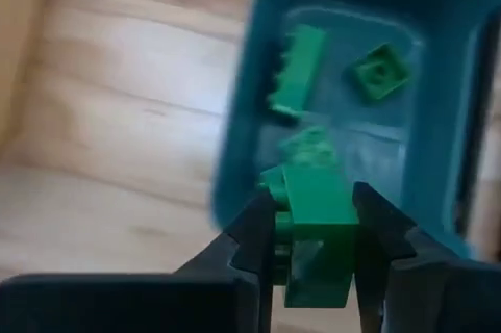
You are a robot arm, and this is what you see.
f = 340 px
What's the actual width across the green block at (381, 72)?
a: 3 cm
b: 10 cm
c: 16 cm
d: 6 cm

a: 3 cm

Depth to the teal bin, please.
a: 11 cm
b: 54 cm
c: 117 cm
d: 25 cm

d: 25 cm

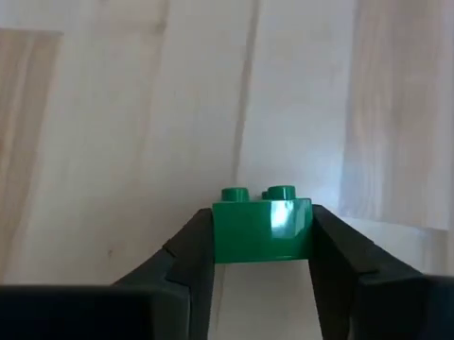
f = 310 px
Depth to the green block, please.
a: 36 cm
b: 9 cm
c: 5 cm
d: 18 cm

b: 9 cm

